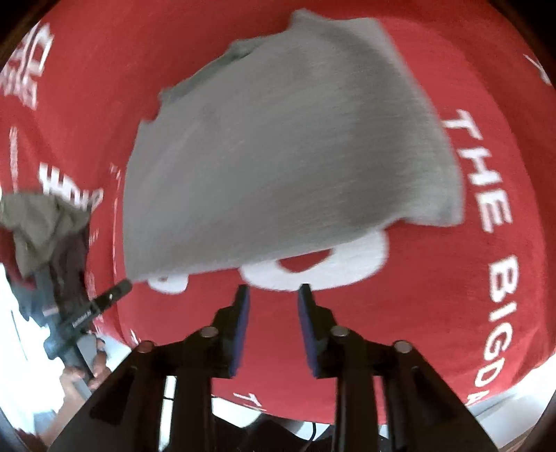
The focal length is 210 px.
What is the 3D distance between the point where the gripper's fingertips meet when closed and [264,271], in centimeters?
4.4

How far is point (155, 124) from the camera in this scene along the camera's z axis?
248 millimetres

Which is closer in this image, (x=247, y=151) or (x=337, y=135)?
(x=337, y=135)

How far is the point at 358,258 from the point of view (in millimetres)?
134

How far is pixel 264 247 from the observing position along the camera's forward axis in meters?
0.16

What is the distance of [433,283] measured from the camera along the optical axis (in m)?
0.11

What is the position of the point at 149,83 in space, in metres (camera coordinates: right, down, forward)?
(-0.188, -0.233, 0.222)

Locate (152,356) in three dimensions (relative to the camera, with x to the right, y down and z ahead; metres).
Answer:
(-0.044, 0.043, 0.060)

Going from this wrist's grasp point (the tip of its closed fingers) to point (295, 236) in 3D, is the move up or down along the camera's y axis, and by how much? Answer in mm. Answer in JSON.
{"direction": "up", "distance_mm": 36}

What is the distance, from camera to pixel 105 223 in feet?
1.61

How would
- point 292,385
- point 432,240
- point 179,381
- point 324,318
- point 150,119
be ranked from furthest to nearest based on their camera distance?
1. point 150,119
2. point 292,385
3. point 432,240
4. point 324,318
5. point 179,381

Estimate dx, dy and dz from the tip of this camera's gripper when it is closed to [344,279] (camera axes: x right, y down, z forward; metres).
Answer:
(0.048, -0.007, 0.009)

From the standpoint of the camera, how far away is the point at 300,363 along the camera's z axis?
0.509 ft

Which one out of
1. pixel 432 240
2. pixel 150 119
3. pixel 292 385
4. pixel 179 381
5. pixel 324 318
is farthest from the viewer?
pixel 150 119

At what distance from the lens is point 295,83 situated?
5.61 inches

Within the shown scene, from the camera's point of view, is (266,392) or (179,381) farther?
(266,392)

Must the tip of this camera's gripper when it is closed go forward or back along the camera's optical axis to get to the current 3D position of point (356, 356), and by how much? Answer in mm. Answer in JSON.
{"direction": "back", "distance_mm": 69}

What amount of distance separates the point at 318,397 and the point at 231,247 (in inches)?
6.19

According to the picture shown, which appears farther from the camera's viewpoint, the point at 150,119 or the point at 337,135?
the point at 150,119

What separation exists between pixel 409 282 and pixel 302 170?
0.11 m

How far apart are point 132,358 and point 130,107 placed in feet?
1.26

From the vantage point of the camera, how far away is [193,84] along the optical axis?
0.686ft

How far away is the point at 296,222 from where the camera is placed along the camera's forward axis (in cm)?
14.8

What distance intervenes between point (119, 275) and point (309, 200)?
17.95 inches

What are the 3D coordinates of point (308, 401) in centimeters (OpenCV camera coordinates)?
(3.3, 15.3, 15.4)

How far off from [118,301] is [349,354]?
534 millimetres

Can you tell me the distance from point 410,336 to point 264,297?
0.391ft
